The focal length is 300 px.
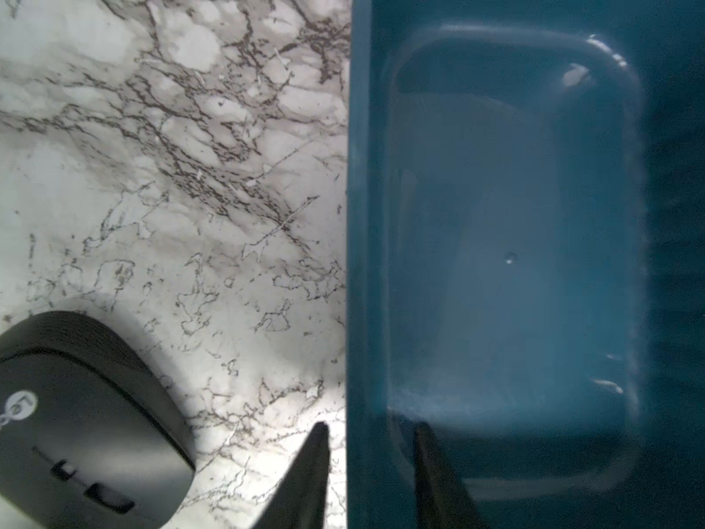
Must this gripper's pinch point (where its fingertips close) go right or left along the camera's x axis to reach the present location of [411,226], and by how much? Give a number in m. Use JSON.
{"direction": "right", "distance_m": 0.023}

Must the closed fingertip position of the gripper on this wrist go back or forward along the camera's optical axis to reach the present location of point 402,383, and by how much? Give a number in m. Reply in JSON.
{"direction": "forward", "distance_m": 0.033}

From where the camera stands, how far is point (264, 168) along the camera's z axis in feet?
0.453

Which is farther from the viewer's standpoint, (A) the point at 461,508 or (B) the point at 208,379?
(B) the point at 208,379

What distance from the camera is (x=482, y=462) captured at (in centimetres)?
12.6

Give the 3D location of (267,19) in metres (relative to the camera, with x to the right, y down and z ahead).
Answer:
(-0.039, -0.106, 0.141)

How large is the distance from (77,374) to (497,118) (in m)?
0.198

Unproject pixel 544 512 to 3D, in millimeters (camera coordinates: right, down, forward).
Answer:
(83, 100, 122)

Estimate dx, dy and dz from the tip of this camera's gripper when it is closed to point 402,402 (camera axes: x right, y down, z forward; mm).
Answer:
(17, 4, 32)

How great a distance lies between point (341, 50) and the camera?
0.463 feet

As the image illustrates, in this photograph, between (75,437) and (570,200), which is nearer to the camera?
(75,437)

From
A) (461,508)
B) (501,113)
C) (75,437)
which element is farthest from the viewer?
(501,113)

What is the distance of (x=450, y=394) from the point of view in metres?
0.128

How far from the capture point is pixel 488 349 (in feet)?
0.429

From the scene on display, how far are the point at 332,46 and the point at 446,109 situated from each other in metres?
0.061

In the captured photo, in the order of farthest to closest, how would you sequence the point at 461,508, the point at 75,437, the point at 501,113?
the point at 501,113, the point at 75,437, the point at 461,508

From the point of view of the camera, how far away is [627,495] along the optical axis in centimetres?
12.2

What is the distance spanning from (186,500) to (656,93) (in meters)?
0.271

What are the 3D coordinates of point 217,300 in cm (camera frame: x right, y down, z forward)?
(-6.1, 1.6, 13.6)

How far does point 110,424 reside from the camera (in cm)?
11.6

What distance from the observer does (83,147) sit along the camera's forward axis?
136 millimetres

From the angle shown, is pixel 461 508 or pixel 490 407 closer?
pixel 461 508

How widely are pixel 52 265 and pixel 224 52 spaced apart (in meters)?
0.116

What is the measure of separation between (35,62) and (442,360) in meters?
0.216

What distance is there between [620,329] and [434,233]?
96 mm

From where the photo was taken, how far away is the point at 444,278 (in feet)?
0.440

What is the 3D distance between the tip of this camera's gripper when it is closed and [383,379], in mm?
33
